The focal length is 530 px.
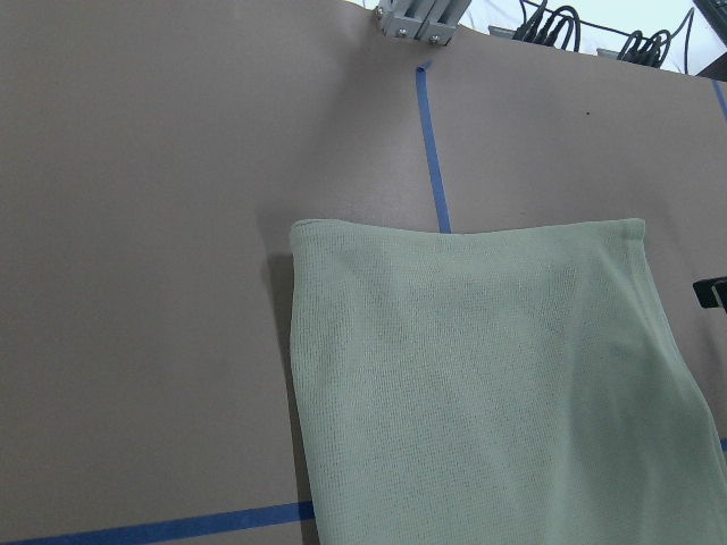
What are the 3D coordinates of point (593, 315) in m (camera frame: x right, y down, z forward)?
(0.190, 0.033, 0.438)

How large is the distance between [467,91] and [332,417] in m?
0.317

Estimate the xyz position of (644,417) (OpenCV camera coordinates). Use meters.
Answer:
(0.221, 0.112, 0.416)

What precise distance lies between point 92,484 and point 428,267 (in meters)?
0.257

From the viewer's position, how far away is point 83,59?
36.5 centimetres

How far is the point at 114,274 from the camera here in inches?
12.71

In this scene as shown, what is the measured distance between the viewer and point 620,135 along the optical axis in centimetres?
53.3

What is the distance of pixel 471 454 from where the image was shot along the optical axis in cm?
35.6

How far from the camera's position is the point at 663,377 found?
0.437 m

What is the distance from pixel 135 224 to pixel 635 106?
50.8cm

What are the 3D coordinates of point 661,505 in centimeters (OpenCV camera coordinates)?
(22.1, 17.1, 39.0)

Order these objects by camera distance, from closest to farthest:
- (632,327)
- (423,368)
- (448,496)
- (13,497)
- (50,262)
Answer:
(13,497) → (50,262) → (448,496) → (423,368) → (632,327)

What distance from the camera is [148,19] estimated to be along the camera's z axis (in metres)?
0.393

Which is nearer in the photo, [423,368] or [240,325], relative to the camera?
[240,325]

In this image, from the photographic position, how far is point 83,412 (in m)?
0.292

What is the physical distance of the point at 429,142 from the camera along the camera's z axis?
0.444 m

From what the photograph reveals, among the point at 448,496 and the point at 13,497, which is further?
the point at 448,496

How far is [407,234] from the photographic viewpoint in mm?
405

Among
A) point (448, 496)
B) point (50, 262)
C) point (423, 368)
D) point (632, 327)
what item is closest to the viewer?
point (50, 262)

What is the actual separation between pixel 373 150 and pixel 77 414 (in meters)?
0.275

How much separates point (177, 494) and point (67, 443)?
0.213 feet

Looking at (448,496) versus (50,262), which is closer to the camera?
(50,262)

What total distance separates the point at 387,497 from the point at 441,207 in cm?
22.1
